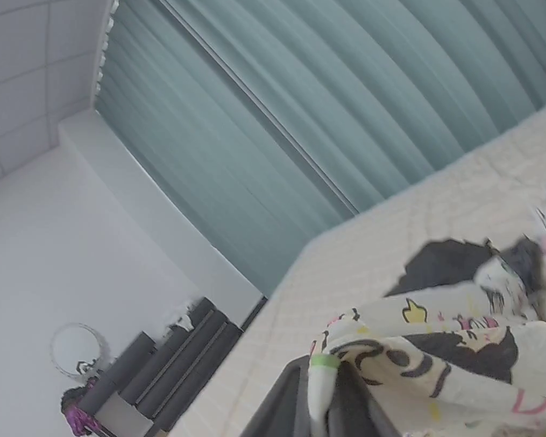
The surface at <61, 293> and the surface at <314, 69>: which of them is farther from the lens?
surface at <61, 293>
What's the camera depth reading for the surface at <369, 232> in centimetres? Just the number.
118
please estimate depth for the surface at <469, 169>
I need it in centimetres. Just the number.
85
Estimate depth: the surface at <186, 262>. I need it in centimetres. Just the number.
275
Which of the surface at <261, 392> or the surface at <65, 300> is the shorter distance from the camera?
surface at <261, 392>
